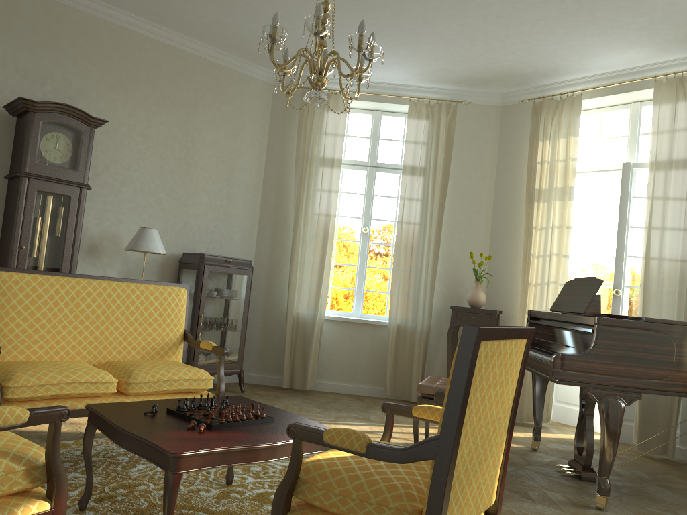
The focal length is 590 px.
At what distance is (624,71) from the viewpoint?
19.2ft

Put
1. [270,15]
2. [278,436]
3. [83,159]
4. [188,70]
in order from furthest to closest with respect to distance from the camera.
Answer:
[188,70]
[270,15]
[83,159]
[278,436]

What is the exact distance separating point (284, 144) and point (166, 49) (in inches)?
64.6

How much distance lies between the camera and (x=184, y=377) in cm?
362

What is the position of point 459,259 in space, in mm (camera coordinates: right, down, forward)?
(1339, 27, 6843)

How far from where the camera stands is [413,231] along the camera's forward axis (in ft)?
22.0

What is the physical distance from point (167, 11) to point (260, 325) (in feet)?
11.2

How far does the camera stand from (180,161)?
623 cm

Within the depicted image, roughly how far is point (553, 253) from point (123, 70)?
15.3 feet

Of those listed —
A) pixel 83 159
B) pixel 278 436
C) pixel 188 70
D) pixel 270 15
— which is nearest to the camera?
pixel 278 436

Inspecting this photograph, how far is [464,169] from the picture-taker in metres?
6.91

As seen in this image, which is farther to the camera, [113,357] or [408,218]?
[408,218]

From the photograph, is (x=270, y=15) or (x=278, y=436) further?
(x=270, y=15)

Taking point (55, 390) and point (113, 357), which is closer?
point (55, 390)

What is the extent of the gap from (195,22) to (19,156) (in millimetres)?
2111

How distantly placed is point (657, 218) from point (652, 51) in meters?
1.52

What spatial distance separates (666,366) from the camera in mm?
3576

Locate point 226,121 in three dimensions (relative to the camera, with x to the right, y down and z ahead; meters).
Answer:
(-1.30, -1.52, 6.60)

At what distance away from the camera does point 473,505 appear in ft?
6.48

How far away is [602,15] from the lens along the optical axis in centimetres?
485

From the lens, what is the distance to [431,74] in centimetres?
647

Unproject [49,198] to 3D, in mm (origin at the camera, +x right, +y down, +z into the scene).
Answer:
(-2424, -485, 4913)

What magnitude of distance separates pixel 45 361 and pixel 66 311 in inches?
15.0
